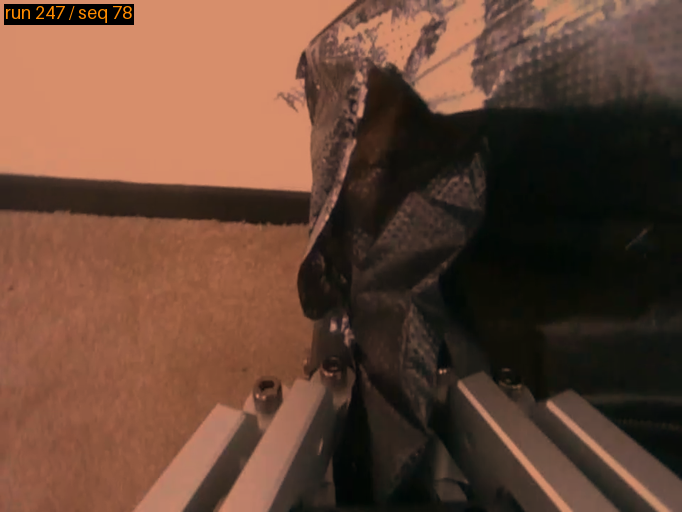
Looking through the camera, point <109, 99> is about 0.441 m away.
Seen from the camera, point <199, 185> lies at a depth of 0.544 m.
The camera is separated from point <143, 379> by 0.453 m.
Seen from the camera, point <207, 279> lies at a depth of 0.535 m.
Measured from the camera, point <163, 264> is 0.535 m away.
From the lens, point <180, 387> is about 0.456 m away.
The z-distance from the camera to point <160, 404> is 0.442 m.
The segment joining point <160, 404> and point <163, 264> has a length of 0.169 m.
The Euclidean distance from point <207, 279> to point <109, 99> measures 0.221 m.
